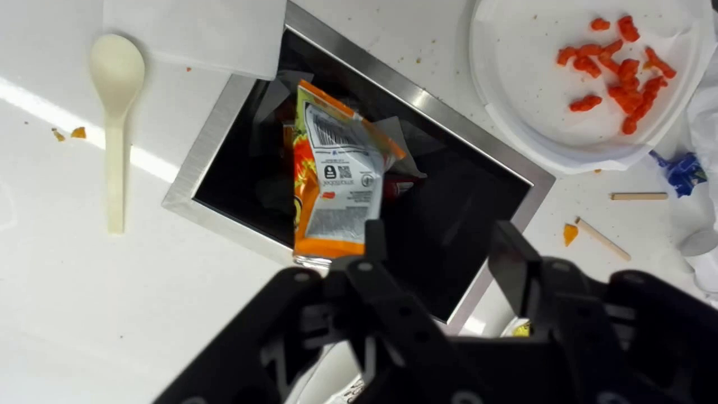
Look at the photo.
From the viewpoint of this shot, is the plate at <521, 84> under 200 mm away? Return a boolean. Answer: false
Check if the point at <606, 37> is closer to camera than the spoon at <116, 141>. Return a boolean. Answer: false
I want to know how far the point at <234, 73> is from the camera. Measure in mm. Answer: 312 mm or so.
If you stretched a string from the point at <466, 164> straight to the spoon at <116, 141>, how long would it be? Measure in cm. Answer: Somewhere around 28 cm.
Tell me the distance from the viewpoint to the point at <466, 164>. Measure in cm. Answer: The point at <466, 164> sits about 37 cm away.
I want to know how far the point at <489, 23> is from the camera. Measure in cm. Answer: Roughly 33 cm from the viewpoint.
